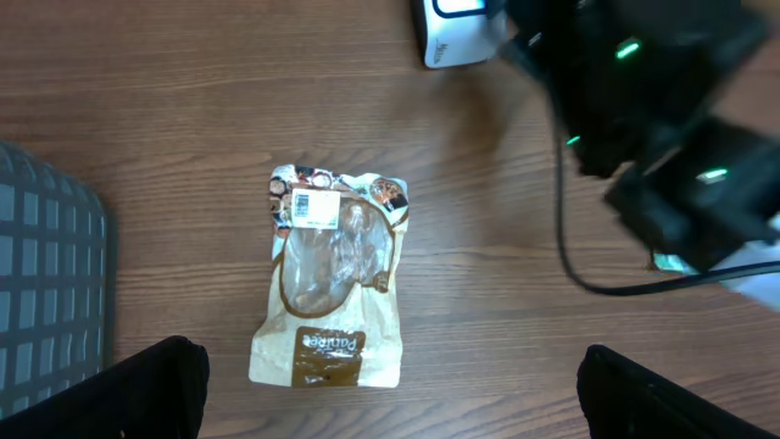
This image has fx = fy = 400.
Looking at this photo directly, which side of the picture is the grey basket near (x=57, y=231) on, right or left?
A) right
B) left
B
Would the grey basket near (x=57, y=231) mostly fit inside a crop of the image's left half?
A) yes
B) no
A
